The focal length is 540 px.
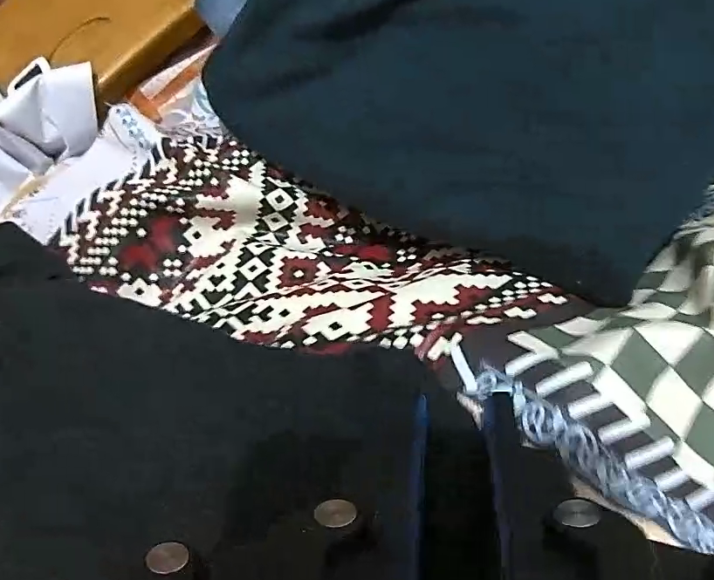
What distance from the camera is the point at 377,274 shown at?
0.213 m

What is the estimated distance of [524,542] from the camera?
0.071 metres

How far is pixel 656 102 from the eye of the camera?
20.4cm

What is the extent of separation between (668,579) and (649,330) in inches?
3.19

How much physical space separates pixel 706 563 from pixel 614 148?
0.170 metres

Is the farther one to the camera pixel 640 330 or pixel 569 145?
pixel 569 145

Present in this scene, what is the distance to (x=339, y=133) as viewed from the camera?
23.3cm

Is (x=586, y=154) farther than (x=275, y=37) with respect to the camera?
No

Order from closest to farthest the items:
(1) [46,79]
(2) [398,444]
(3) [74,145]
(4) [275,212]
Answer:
(2) [398,444] < (4) [275,212] < (1) [46,79] < (3) [74,145]

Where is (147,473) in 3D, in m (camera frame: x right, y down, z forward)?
(-0.056, 0.047, 0.128)

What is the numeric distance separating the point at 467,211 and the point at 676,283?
80 millimetres

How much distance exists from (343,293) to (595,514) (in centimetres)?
13.3

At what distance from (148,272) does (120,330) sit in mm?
71

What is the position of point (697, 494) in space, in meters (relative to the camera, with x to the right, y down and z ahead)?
(0.084, 0.053, 0.110)

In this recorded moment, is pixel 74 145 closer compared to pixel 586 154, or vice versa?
pixel 586 154

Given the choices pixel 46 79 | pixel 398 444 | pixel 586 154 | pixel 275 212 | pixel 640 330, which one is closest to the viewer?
pixel 398 444

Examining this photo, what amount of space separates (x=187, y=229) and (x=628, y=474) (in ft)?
0.702

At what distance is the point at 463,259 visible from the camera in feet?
0.646

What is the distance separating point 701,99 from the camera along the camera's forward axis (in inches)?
8.02

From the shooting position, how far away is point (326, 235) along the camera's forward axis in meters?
0.249

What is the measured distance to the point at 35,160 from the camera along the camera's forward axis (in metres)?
0.349

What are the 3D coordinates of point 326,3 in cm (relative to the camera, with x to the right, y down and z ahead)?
(-2.1, -14.5, 24.8)

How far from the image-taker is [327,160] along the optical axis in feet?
0.757
